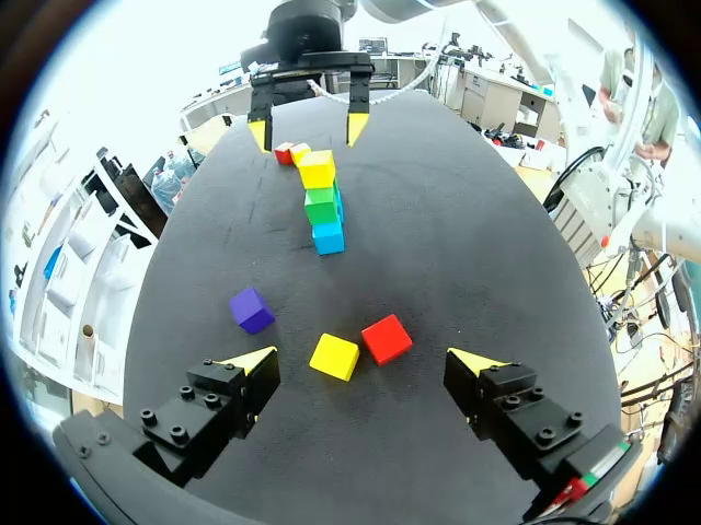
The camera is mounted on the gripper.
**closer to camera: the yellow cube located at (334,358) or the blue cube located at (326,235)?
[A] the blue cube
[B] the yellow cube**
[B] the yellow cube

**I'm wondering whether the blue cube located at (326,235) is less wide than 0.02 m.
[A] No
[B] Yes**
[A] No

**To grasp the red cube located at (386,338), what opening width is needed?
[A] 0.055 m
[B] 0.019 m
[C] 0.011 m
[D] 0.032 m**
[D] 0.032 m

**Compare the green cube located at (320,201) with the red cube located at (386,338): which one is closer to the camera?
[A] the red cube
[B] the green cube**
[A] the red cube

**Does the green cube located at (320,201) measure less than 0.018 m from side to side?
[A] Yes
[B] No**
[B] No

